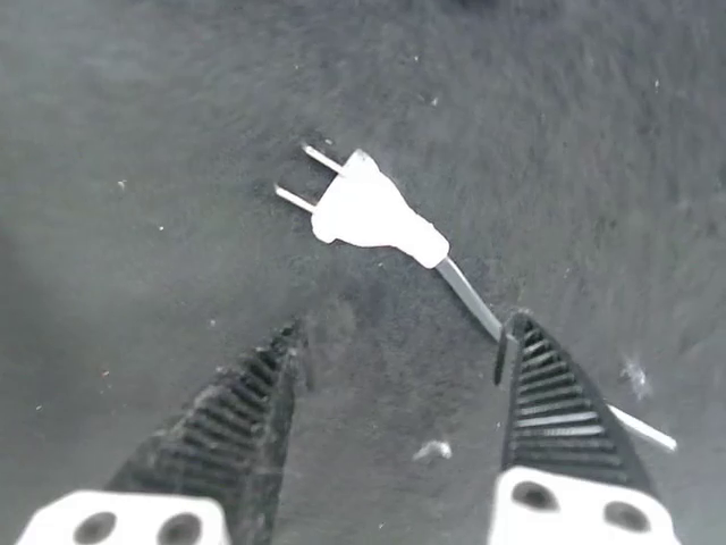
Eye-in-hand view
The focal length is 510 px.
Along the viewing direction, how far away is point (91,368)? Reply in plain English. Looking through the camera, point (91,368) is about 6.3 inches away.
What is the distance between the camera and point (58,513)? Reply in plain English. From where the picture was taken, point (58,513) is about 2.8 inches away.
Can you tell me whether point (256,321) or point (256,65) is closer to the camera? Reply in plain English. In the depth comparison of point (256,321) and point (256,65), the closer one is point (256,65).
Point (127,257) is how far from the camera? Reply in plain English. Along the camera's viewing axis, point (127,257) is 5.7 inches out.
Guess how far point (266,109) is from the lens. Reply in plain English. The z-distance from the camera to point (266,109) is 5.1 inches.
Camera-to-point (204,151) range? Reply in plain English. In this image, the depth of point (204,151) is roughly 5.2 inches.
